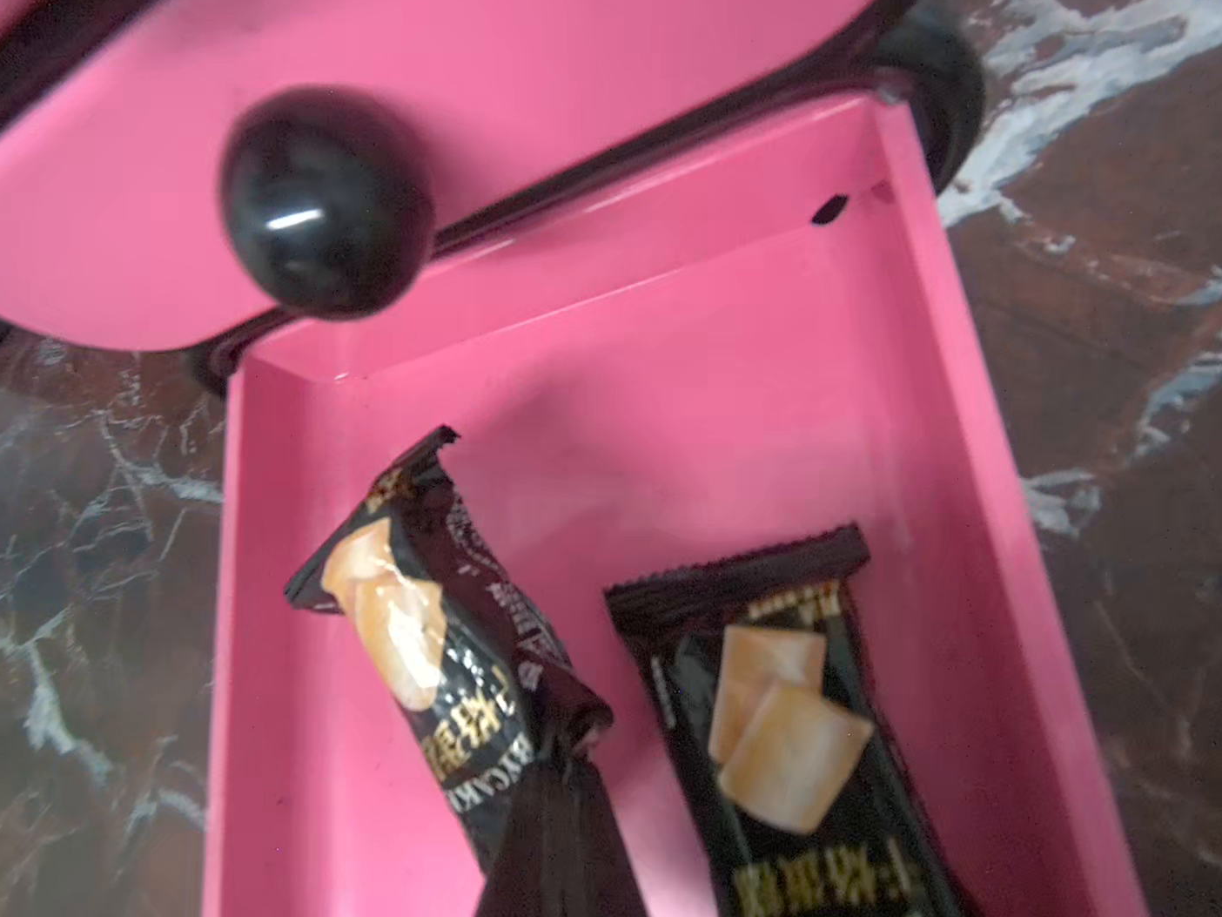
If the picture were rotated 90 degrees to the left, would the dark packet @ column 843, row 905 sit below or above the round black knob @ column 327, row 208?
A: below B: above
B
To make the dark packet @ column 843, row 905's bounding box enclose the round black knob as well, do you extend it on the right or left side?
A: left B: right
A
